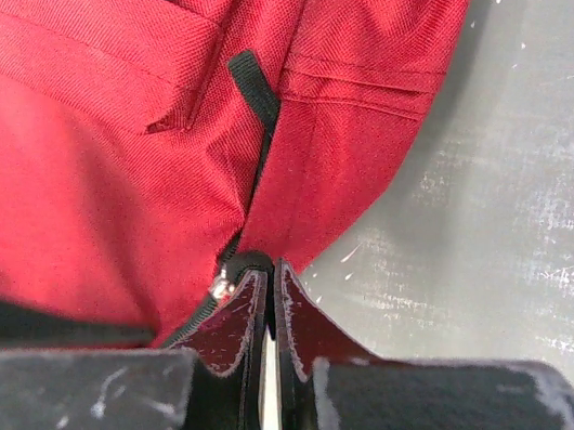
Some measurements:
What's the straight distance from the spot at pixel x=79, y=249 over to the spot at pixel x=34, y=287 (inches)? around 1.8 inches
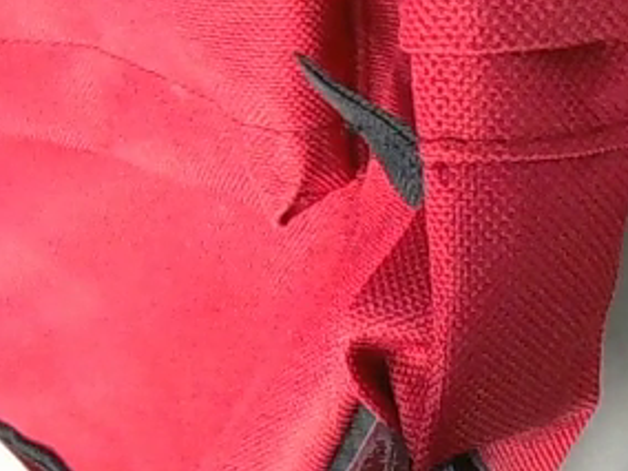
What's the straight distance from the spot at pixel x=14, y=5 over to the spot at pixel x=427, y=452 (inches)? around 5.9 inches
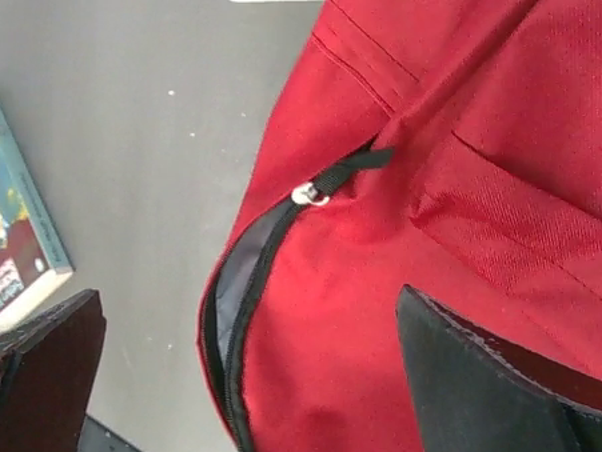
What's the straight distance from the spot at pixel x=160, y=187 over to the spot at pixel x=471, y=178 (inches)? around 9.2 inches
